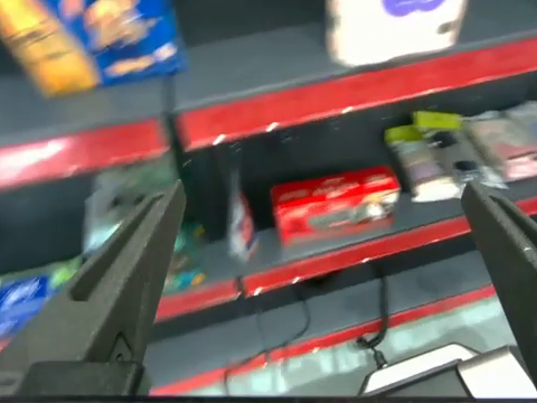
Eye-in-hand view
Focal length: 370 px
How long do you think the red box is (centimeters)? A rough figure will do.
Answer:
24 cm
Tell me the distance from the viewpoint to the red box. (in centimeters) A rough figure will do.
Answer:
70 cm
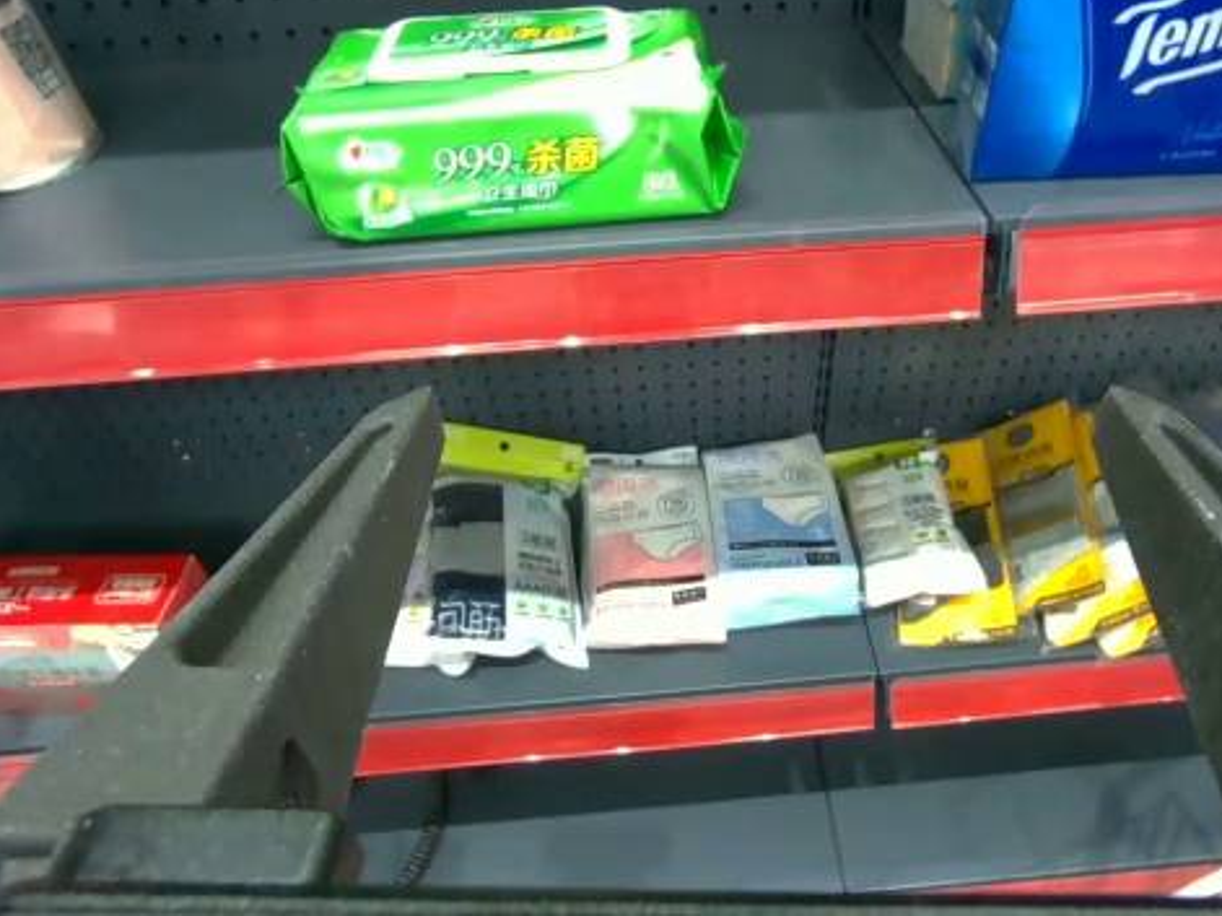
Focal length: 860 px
Tell me the distance from the viewpoint to the red box. (in centimeters) A rough figure will do.
Answer:
63 cm
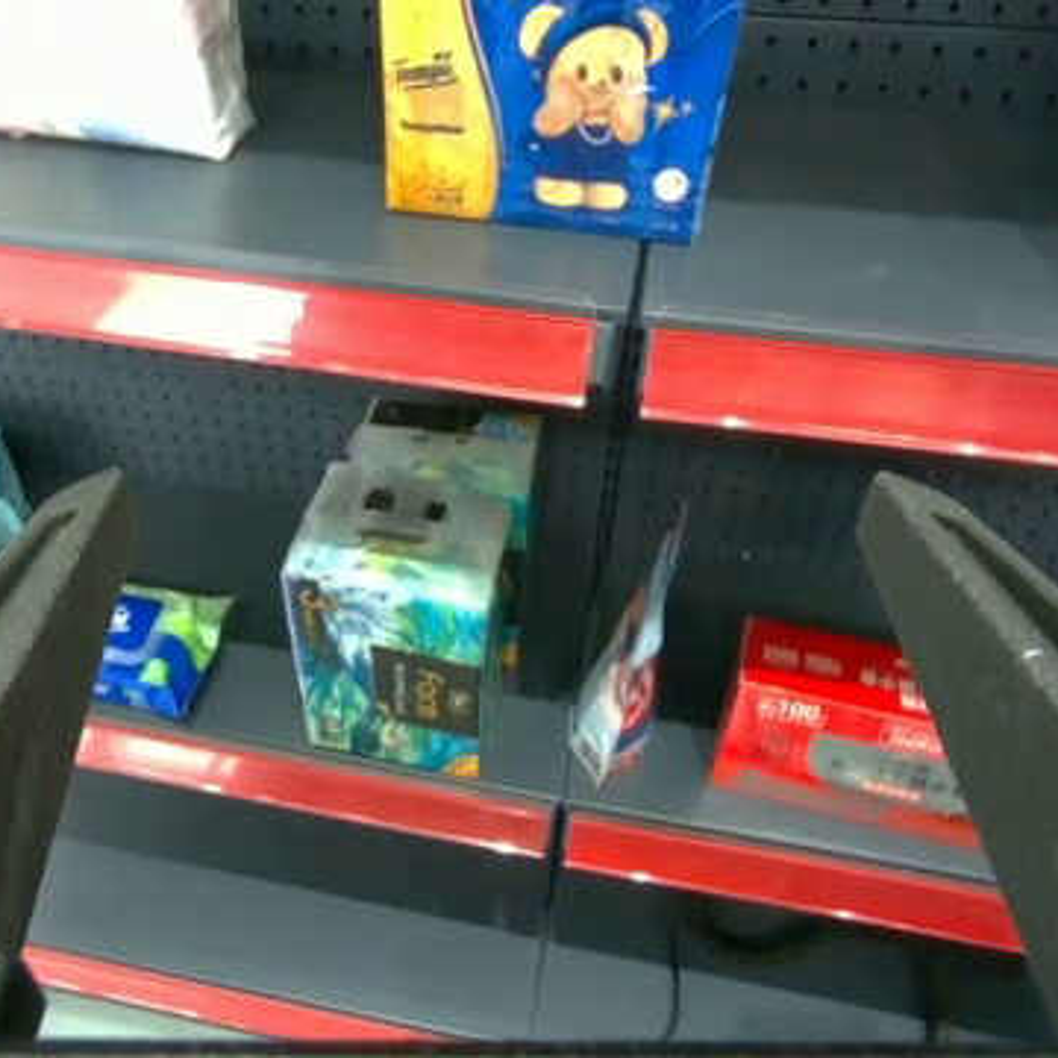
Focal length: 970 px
Tell me the distance from the viewpoint to the red box at (x=827, y=730). (in centimeters) A rough figure will do.
Answer:
65 cm
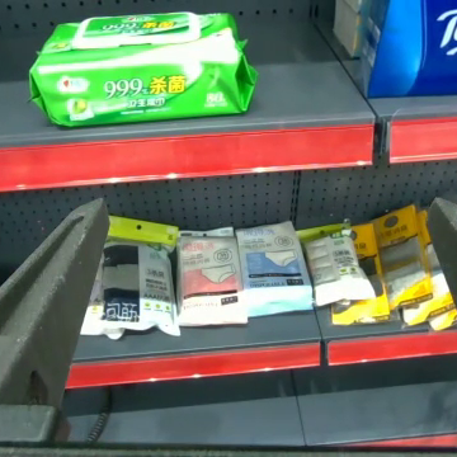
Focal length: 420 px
Tell me the distance from the viewpoint to the green wipes pack at (x=151, y=67). (in centimeters) A rough figure will do.
Answer:
37 cm
